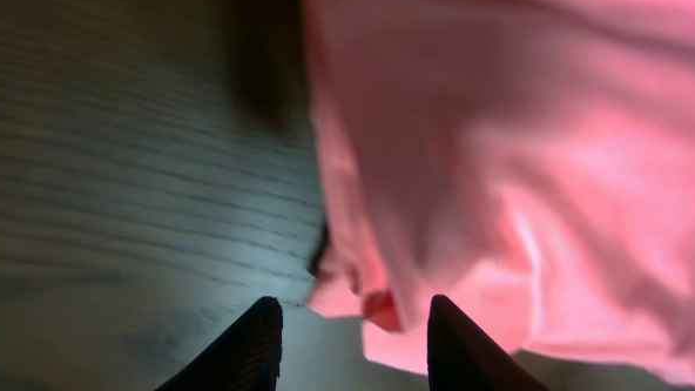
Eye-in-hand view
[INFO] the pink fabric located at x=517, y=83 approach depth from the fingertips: 63 millimeters
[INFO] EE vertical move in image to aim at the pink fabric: Up
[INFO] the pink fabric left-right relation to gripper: Right
